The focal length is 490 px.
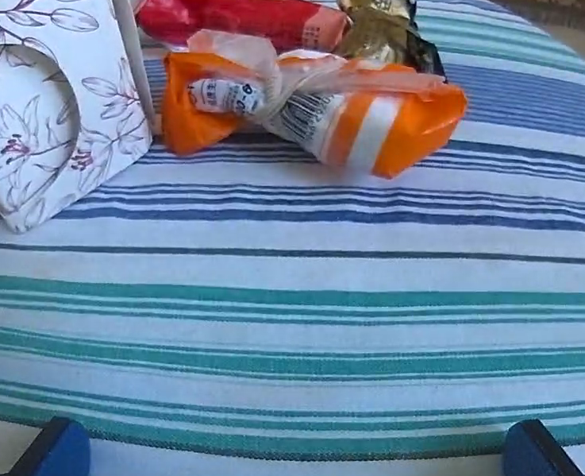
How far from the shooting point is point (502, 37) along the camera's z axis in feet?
0.862

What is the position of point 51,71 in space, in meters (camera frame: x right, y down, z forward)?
(-0.077, -0.055, 0.139)

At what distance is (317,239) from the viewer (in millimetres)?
154

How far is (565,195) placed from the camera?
17.0 centimetres

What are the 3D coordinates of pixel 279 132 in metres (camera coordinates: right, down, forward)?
(-0.005, -0.037, 0.168)

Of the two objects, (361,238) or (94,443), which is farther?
(361,238)

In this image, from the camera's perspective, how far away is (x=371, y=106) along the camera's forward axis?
0.149 meters

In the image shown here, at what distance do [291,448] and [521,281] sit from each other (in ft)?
0.289

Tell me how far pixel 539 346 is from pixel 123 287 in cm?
12.5

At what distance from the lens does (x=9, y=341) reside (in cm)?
12.8

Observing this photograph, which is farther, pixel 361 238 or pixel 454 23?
pixel 454 23

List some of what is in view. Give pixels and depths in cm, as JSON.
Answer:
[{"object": "striped bench", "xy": [300, 318], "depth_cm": 13.4}]

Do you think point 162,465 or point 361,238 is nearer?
point 162,465

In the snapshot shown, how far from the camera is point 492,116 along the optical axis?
203mm

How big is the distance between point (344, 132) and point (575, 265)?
0.295 feet

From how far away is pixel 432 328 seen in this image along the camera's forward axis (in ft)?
0.431

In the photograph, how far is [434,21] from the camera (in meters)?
0.271

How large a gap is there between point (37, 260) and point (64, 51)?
7.0 cm
